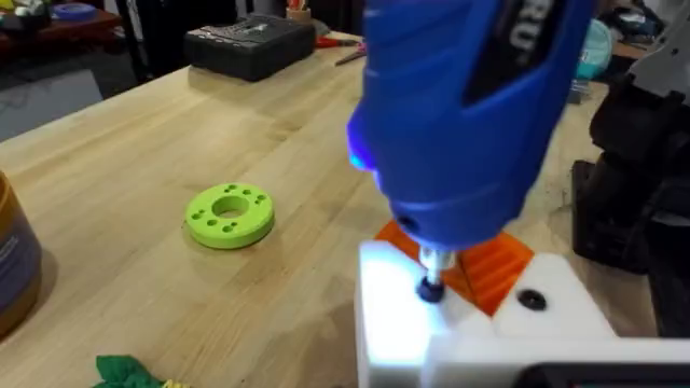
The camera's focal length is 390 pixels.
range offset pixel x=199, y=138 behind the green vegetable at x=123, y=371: 29.3 cm
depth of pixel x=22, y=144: 51.4 cm
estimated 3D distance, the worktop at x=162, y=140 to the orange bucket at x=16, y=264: 28.4 cm
